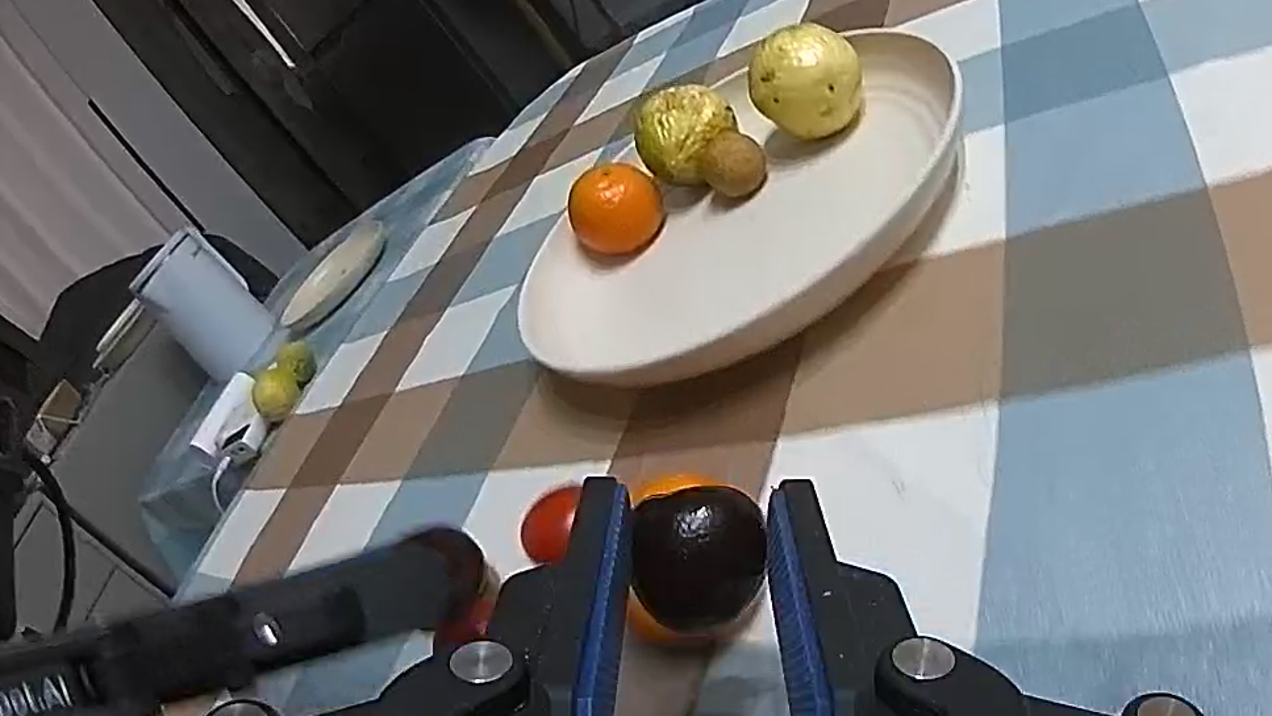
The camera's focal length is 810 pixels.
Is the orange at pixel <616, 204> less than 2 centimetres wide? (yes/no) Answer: No
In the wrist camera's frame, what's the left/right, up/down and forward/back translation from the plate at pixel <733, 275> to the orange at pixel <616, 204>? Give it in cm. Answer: 4.9 centimetres left, 3.3 centimetres up, 4.3 centimetres forward
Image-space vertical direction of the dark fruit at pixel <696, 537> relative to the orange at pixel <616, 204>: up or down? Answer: Down
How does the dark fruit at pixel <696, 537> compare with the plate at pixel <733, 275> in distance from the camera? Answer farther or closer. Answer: Closer
